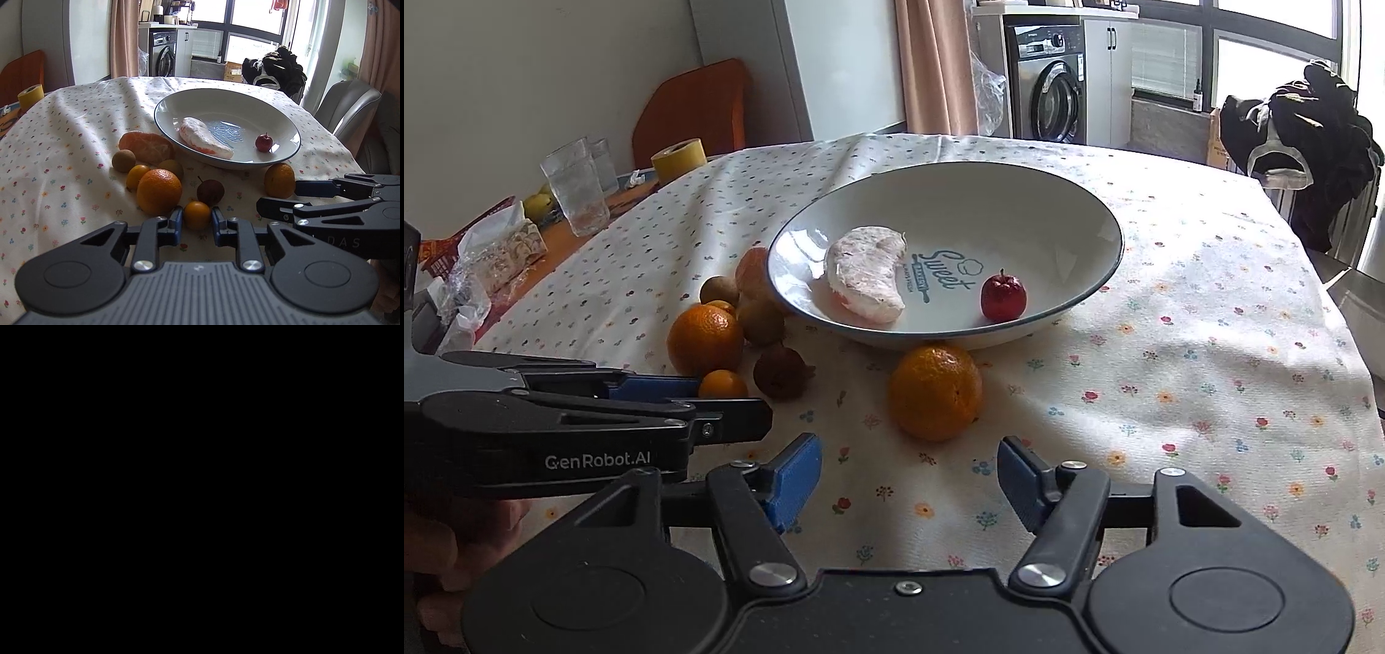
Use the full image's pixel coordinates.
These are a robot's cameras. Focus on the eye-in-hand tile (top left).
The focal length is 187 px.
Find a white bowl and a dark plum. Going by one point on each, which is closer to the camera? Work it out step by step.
White bowl: at (287, 125), depth ≈ 26.2 cm
Dark plum: at (209, 191), depth ≈ 17.1 cm
Depths: 17.1 < 26.2
Answer: dark plum
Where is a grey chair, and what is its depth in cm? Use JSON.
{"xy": [347, 105], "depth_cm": 78.7}
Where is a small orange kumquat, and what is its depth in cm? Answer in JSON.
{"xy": [197, 215], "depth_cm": 14.6}
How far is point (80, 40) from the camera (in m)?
0.644
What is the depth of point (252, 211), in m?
0.178
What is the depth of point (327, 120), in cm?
98.0
